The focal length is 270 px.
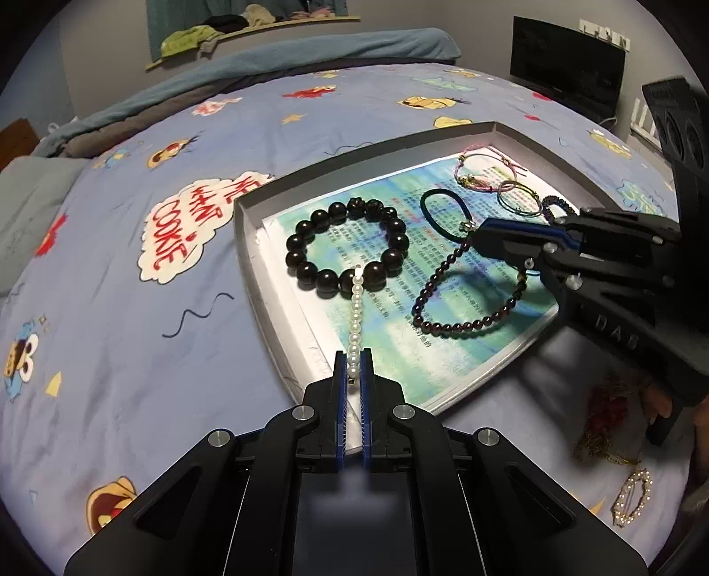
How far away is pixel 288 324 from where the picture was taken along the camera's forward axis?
0.151m

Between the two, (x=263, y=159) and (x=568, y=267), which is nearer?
(x=568, y=267)

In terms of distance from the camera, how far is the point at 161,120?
1.900ft

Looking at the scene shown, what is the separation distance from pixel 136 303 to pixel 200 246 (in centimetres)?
7.3

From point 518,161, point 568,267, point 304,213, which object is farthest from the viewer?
point 518,161

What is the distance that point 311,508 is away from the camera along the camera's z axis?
0.094 m

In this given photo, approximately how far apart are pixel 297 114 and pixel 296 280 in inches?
15.18

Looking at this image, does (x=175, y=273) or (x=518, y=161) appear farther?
(x=518, y=161)

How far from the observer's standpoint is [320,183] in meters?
0.212

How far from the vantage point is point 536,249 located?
10.9cm

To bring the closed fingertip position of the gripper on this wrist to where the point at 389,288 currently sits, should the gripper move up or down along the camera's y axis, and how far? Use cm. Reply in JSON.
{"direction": "up", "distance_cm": 3.7}

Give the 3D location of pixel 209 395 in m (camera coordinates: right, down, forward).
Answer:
(-0.080, 0.057, 0.128)

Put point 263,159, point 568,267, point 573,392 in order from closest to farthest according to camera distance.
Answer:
point 568,267, point 573,392, point 263,159

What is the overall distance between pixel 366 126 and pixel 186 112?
0.648 m

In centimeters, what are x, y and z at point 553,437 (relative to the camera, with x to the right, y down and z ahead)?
(10.2, 7.4, 9.7)

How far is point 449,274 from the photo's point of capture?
165 mm

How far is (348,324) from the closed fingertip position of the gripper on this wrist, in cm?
2.7

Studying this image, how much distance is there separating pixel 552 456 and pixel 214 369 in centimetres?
18.9

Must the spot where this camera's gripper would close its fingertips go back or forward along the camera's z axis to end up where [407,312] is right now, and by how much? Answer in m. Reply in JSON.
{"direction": "forward", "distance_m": 0.022}

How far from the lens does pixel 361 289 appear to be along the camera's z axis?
154 mm

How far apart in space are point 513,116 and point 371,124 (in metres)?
0.296

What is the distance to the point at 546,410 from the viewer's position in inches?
4.22

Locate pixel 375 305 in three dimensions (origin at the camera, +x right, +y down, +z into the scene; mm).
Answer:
(12, 8, 156)

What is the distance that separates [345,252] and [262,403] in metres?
0.109

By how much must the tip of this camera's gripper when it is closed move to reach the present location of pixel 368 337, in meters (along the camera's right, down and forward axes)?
(0.008, -0.011, 0.015)

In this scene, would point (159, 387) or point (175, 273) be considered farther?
point (175, 273)

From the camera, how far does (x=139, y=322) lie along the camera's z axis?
0.155 metres
